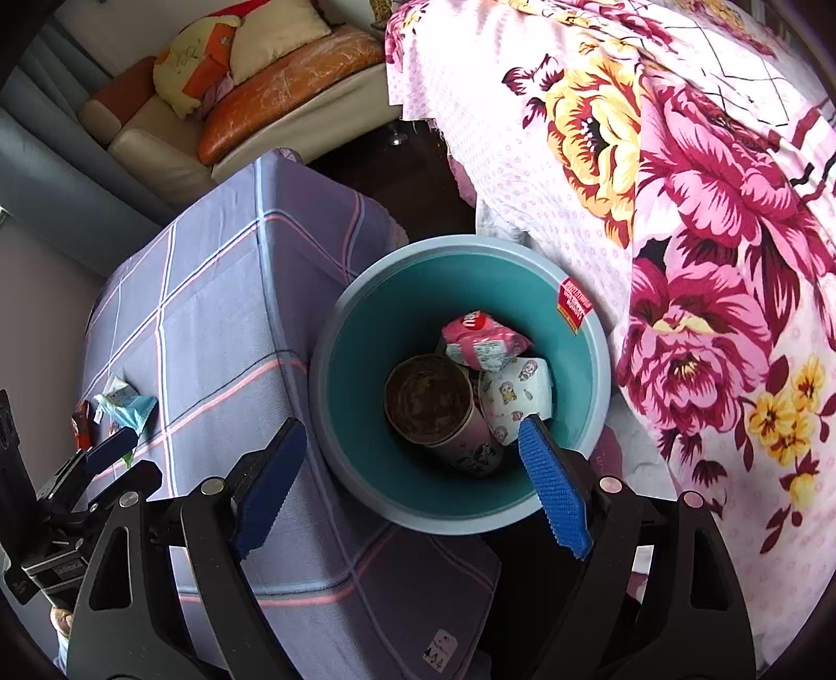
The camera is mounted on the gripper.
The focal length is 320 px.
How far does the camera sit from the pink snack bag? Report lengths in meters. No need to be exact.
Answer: approximately 0.31 meters
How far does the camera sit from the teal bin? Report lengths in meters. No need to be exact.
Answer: approximately 0.31 meters
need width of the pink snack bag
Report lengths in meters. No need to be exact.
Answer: approximately 0.07 meters
